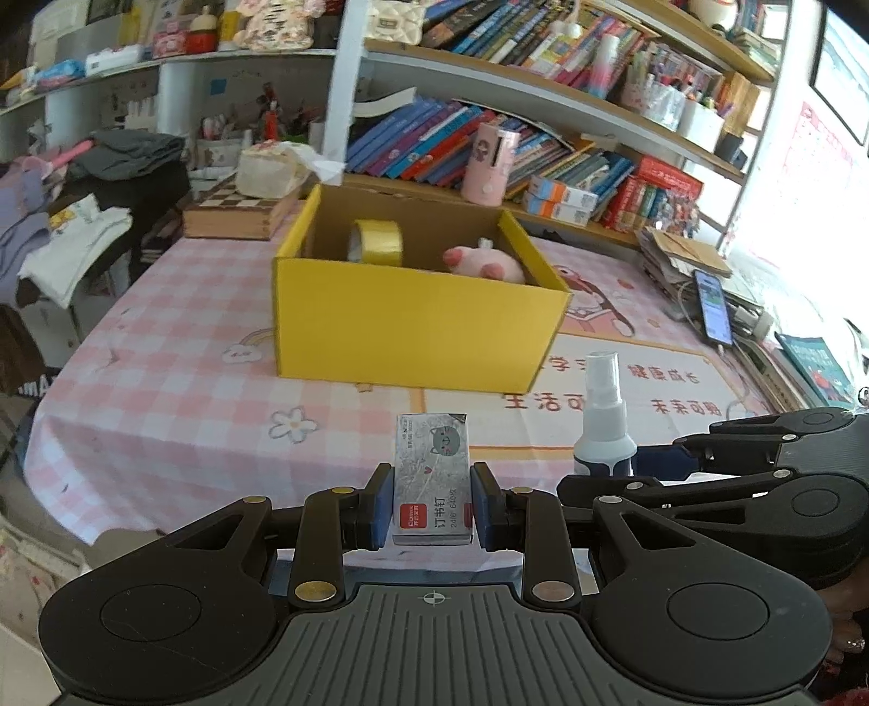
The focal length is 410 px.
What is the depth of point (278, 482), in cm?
29.4
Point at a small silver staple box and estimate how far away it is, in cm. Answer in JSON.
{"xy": [432, 477], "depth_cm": 14.7}
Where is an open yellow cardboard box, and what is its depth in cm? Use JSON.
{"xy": [413, 331], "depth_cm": 32.8}
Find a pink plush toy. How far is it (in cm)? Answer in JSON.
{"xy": [483, 263], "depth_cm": 37.6}
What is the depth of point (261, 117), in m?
0.754
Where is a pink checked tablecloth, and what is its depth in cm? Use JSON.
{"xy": [180, 347], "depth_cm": 34.4}
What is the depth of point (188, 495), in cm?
30.1
